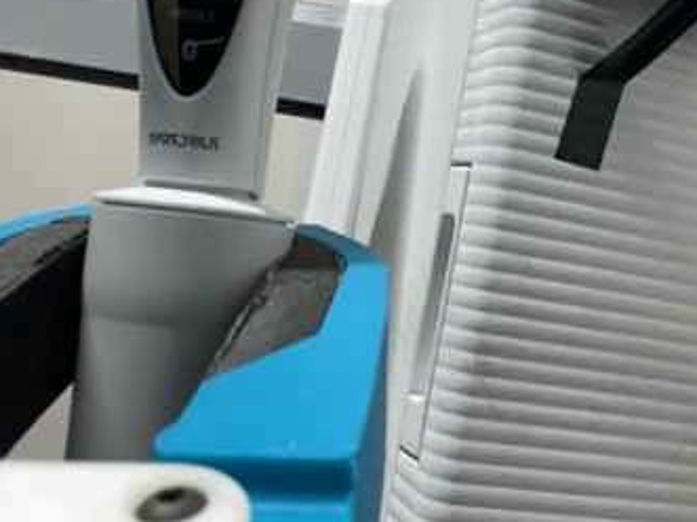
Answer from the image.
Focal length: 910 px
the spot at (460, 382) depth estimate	13.0 in
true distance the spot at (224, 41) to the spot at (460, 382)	9.0 in
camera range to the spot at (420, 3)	17.2 in
